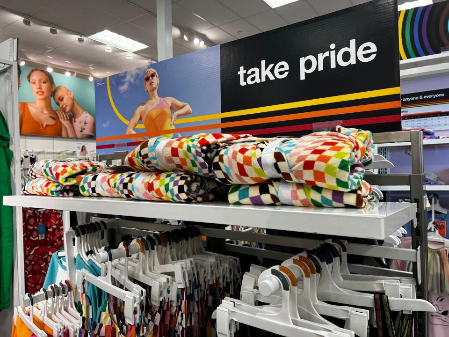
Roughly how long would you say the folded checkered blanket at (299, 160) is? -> around 37.2 cm
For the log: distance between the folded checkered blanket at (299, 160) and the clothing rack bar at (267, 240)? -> around 58.9 cm
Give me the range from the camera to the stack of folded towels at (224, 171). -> around 114.1 cm
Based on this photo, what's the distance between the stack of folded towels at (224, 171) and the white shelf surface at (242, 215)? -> around 14.4 cm
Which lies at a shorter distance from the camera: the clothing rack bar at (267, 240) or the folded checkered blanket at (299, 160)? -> the folded checkered blanket
